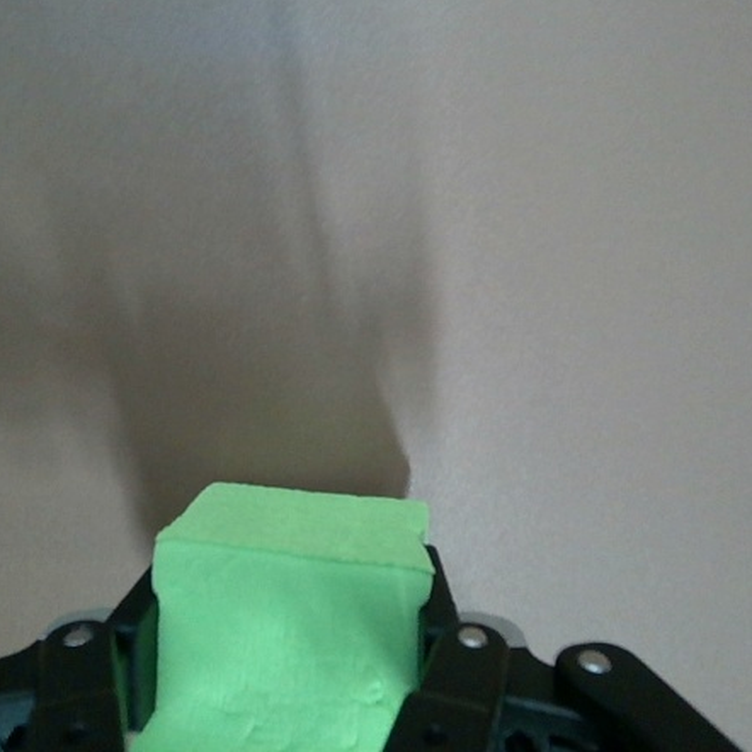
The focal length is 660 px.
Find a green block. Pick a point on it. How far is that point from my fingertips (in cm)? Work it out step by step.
Where the fingertips would meet: pixel (299, 600), depth: about 16.4 cm
Green block: pixel (291, 591), depth: about 12.8 cm
Forward = object depth - fingertip depth = 12.8 - 16.4 = -3.6 cm
Right of the fingertips: about 0.1 cm
Down from the fingertips: about -1.5 cm
Total distance = sqrt(forward^2 + right^2 + down^2) = sqrt((-3.6)^2 + 0.1^2 + (-1.5)^2) = 3.9 cm
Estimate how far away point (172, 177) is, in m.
0.171
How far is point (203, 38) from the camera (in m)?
0.165
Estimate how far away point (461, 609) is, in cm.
20.4
